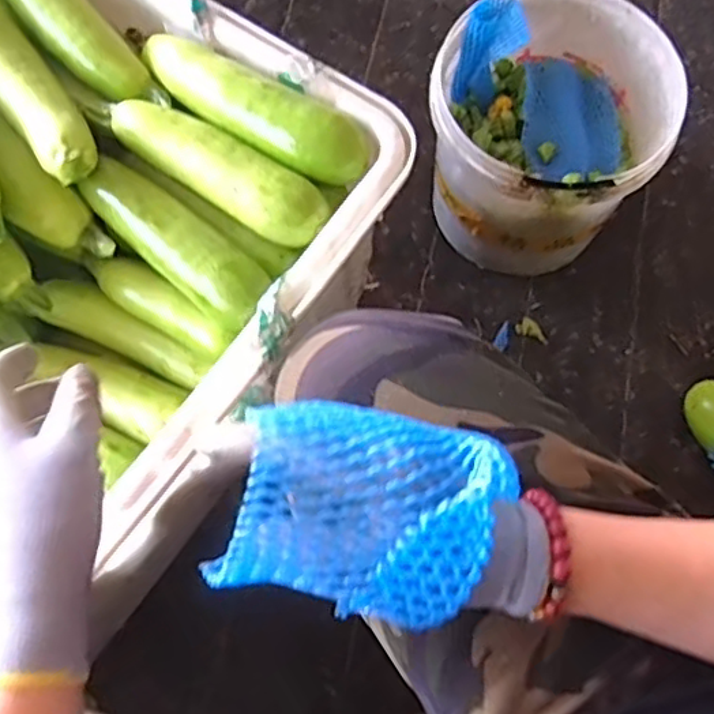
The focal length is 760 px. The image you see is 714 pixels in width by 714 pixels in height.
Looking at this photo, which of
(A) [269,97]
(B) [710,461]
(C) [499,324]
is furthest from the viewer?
(C) [499,324]

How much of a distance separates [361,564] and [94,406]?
167mm

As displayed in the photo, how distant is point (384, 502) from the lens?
0.34 metres

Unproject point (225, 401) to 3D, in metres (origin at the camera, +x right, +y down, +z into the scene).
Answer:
(-0.093, 0.031, 0.549)

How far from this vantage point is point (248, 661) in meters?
0.80

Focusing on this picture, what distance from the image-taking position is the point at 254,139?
0.63m

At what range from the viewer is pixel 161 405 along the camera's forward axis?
26.10 inches

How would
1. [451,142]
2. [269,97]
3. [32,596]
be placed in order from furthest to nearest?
[451,142]
[269,97]
[32,596]

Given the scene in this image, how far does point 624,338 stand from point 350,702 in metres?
0.52

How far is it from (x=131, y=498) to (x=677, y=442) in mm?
644

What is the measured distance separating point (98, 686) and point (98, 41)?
24.11 inches

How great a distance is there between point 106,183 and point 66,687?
43.0 cm

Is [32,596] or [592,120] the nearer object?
[32,596]

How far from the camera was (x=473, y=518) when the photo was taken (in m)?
0.34

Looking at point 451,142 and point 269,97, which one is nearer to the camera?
point 269,97

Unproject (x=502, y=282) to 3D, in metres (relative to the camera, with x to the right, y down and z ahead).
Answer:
(0.184, -0.095, 0.951)

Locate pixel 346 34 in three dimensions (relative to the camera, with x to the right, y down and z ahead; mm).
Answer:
(-14, -472, 1094)

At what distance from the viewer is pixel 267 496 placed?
336mm

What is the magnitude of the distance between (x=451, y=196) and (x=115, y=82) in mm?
387

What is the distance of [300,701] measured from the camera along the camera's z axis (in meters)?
0.80

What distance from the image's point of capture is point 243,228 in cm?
63.7

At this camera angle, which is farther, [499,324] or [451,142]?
[499,324]

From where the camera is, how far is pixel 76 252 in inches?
26.39
